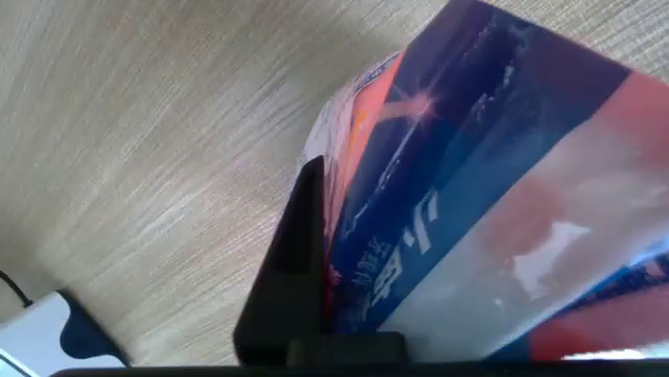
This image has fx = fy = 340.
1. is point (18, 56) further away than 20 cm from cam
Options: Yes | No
Yes
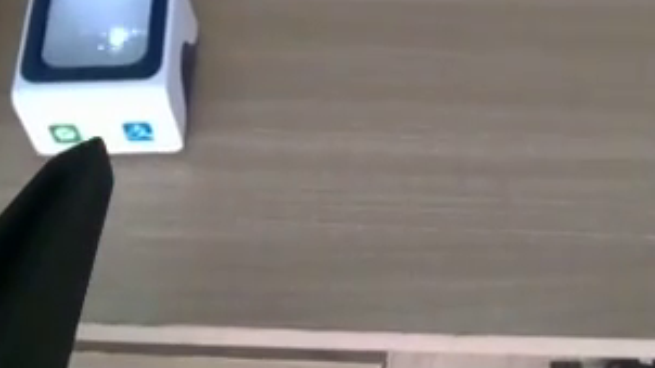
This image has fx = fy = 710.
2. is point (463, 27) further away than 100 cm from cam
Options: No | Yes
No
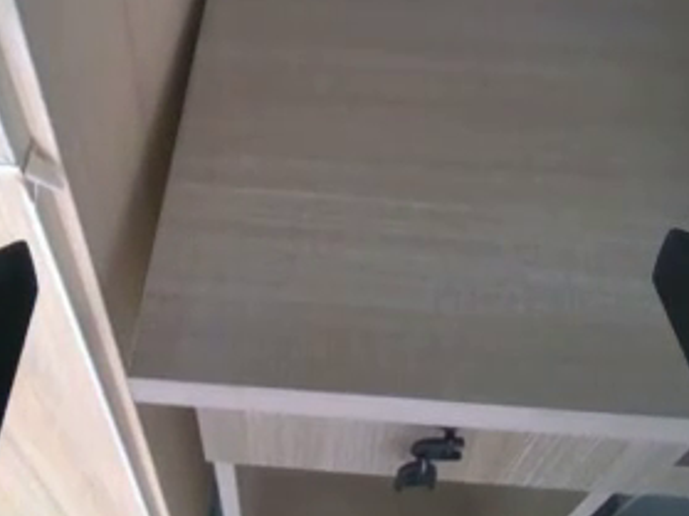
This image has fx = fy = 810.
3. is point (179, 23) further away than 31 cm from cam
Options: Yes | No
Yes
